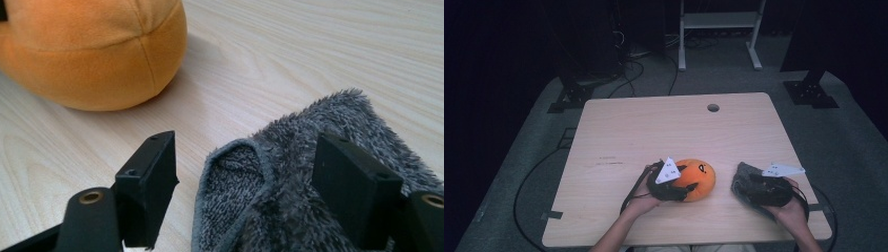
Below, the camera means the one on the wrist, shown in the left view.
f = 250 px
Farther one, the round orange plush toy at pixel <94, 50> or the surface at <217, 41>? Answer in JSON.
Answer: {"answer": "surface at <217, 41>"}
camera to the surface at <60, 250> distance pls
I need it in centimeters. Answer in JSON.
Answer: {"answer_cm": 4.7}
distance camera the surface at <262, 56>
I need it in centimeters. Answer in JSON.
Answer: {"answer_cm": 21.8}
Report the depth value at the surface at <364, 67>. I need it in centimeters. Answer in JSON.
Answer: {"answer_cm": 19.9}
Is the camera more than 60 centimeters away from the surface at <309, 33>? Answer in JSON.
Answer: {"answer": false}
